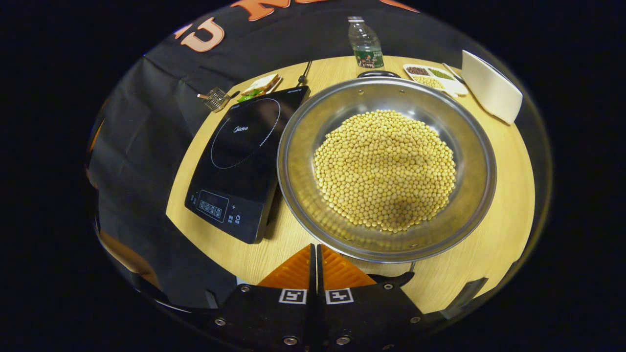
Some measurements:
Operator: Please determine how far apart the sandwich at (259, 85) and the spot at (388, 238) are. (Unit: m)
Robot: 0.529 meters
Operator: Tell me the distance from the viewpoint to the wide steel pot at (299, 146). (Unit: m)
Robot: 0.214 meters
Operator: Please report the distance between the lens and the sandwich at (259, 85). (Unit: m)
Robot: 0.380 meters
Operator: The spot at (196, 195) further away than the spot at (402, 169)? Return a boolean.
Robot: true
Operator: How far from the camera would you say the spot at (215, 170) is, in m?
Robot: 0.274 meters
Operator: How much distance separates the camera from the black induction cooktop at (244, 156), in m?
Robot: 0.254 meters
